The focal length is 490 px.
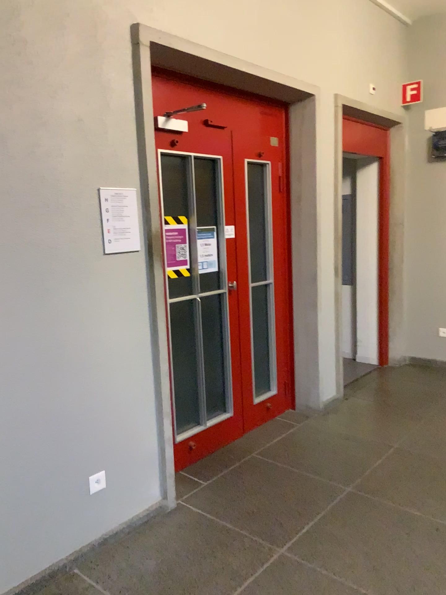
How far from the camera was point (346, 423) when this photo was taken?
365 cm

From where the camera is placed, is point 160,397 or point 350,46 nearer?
point 160,397

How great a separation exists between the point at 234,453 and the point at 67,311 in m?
1.66

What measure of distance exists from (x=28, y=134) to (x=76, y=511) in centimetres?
166

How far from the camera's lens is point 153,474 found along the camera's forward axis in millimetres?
2580

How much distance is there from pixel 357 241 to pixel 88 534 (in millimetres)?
3623

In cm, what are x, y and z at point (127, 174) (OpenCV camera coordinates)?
(-45, -56, 235)

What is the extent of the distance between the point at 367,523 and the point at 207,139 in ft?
7.66

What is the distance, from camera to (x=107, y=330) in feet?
7.59

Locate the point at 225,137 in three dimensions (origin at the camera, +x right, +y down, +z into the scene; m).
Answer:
(0.02, -1.00, 3.18)

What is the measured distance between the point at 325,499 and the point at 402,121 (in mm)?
3618

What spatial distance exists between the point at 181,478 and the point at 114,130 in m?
1.97

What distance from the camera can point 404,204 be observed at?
4.82 m

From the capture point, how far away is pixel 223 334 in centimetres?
331

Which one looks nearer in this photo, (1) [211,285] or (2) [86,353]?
(2) [86,353]

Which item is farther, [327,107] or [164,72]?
[327,107]

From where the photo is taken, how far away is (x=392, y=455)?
3.14m

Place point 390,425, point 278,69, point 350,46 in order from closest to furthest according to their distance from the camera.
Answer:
1. point 278,69
2. point 390,425
3. point 350,46

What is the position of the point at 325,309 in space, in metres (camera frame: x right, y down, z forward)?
(0.80, 0.14, 3.82)

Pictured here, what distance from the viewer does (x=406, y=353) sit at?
16.2ft

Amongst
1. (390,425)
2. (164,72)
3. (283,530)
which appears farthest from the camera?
(390,425)

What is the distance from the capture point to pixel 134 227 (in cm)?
239

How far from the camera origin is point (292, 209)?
12.1 ft
